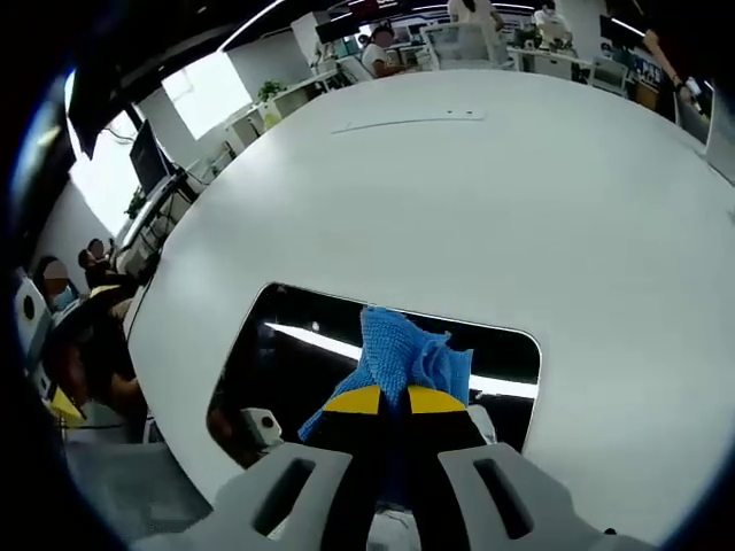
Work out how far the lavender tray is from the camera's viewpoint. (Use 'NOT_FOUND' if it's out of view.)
NOT_FOUND
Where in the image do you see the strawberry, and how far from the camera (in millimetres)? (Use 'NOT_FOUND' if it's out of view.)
NOT_FOUND
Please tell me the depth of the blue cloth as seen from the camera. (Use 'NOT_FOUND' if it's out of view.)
The blue cloth sits about 106 millimeters away.
